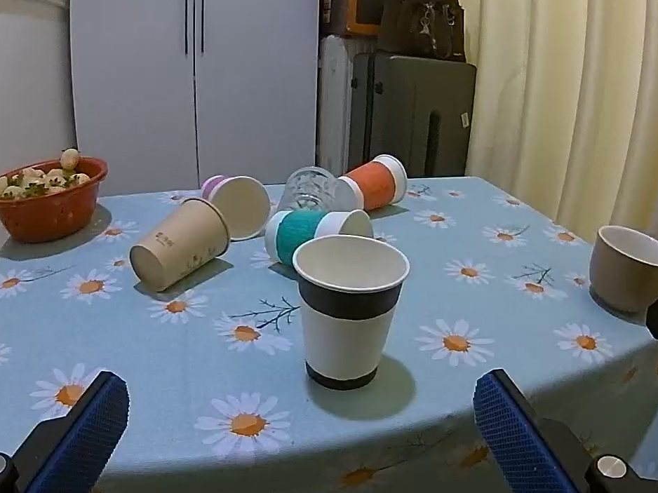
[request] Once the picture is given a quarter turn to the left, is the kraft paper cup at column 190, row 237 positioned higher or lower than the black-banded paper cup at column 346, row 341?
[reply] lower
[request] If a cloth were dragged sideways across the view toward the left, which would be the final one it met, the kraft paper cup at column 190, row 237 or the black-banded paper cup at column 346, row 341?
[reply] the kraft paper cup
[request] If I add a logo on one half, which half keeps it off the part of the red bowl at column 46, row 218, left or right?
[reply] right
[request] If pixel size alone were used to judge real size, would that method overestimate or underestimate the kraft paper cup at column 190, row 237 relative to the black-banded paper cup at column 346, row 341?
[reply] underestimate
